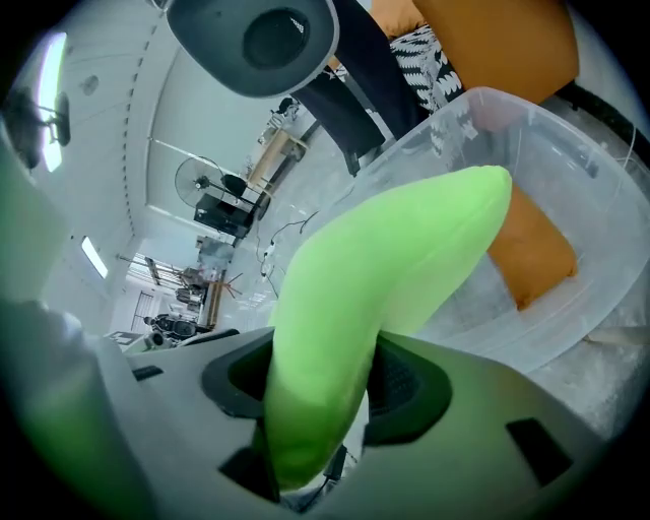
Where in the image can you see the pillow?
(376,274)

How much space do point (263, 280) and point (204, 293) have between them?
159.92 inches

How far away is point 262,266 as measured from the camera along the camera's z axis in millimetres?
1526

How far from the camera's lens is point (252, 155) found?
218.8 cm

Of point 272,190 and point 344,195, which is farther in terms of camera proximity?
point 272,190

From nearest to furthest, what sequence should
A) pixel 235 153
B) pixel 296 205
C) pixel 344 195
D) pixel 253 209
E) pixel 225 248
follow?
pixel 344 195 → pixel 296 205 → pixel 235 153 → pixel 253 209 → pixel 225 248

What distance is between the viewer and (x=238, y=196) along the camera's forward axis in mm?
2625

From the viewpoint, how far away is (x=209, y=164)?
85.62 inches

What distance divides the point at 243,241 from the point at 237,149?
5.756 feet

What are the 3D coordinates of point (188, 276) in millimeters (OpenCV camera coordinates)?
(-1707, 271, 1524)

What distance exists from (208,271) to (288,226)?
3666 millimetres

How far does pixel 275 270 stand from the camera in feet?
4.086

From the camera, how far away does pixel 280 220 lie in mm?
1577

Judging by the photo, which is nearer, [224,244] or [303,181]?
[303,181]

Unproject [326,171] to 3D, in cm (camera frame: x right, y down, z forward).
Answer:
(0.7, -70.0, 118.7)

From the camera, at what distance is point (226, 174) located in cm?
237.0

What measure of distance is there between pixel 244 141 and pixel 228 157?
0.446 m

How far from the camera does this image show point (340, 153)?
1.118 metres
